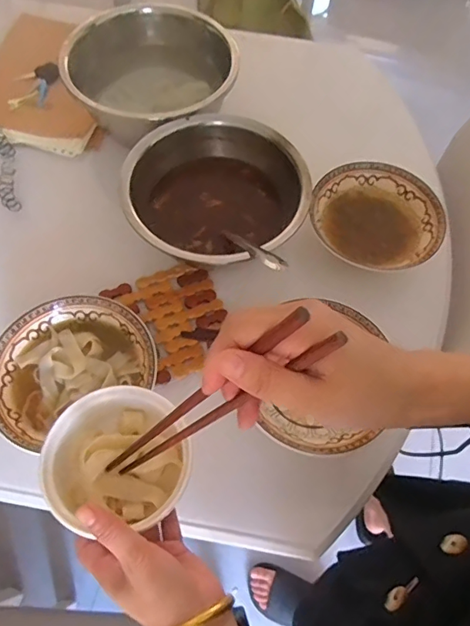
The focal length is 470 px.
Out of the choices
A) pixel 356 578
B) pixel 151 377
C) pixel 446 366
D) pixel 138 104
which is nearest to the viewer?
pixel 446 366

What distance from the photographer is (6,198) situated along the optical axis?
665 mm

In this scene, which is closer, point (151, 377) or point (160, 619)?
point (160, 619)

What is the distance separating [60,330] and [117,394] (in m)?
0.182

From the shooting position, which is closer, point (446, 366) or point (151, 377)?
point (446, 366)

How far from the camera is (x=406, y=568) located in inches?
15.19

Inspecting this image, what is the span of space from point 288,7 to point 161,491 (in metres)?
1.180

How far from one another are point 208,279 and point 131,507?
32.0cm

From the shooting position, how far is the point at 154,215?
24.20 inches

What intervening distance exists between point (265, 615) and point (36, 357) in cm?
88.1

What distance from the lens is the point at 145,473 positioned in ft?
1.280

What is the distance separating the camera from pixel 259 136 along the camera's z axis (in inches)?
24.56

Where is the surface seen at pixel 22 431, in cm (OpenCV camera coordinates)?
(-22.2, 12.4, 48.5)

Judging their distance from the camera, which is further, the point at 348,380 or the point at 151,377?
the point at 151,377

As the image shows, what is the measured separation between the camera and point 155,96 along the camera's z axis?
0.743 m

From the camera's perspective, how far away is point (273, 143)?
621 millimetres

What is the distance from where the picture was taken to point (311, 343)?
0.240 meters

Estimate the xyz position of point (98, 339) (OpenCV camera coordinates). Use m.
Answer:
(-0.160, 0.031, 0.545)

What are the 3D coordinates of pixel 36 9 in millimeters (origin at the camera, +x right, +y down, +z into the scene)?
(-380, -583, 893)

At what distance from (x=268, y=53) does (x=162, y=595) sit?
0.881m

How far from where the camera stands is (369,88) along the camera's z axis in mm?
784

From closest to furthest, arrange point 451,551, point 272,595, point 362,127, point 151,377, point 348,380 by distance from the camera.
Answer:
point 348,380
point 451,551
point 151,377
point 362,127
point 272,595

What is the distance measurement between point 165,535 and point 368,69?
30.09 inches
